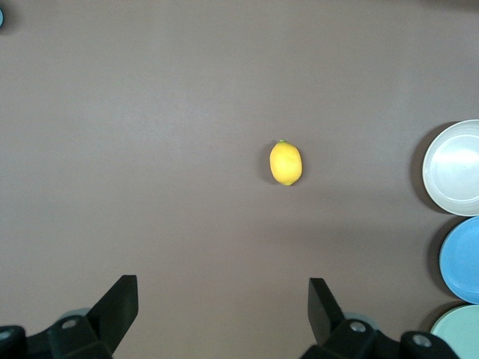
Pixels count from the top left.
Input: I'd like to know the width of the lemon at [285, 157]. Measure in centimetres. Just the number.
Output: 6.2
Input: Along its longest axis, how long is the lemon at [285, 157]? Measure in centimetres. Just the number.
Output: 9.3
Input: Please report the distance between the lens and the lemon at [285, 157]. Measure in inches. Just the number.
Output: 22.3
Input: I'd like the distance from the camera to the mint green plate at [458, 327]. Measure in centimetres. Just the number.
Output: 63.1
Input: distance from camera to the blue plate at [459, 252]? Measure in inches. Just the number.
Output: 24.3
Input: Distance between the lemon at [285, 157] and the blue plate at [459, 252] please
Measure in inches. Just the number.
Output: 17.1
